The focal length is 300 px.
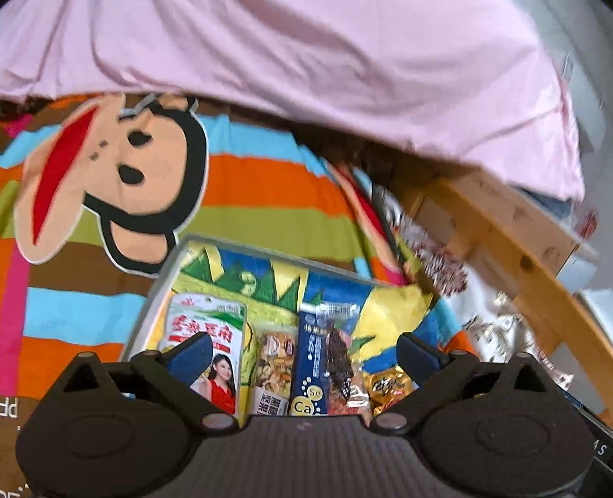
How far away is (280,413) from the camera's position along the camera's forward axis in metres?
0.247

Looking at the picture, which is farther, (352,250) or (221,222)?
(352,250)

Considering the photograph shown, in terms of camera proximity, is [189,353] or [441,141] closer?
[189,353]

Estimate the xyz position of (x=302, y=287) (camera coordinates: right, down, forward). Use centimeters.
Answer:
(-0.5, 5.3, 40.5)

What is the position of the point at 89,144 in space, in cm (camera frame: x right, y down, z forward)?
(-33.0, -16.6, 34.1)

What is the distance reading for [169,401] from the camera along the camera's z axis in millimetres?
64

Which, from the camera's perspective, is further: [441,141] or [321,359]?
[441,141]

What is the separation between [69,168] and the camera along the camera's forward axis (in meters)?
0.312

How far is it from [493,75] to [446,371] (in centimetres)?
65.1

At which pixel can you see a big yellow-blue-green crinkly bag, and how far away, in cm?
(262,282), 39.5 cm

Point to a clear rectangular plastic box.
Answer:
(159, 282)

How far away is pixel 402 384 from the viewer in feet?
0.986

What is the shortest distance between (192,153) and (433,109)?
450 mm

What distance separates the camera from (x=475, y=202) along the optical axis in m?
0.528

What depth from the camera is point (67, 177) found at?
306mm

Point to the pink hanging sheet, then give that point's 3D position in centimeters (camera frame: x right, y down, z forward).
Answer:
(342, 59), at (6.4, -34.0, 44.6)

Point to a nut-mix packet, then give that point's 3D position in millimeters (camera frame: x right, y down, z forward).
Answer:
(274, 357), at (-33, 113, 291)

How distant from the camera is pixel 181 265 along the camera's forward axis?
37.2cm

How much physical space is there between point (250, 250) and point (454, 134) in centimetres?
45.5

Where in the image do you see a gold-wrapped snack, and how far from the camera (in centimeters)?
[386,385], 29.9 centimeters

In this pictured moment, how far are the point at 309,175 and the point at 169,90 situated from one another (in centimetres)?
30.2

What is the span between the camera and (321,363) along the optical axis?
0.294 meters
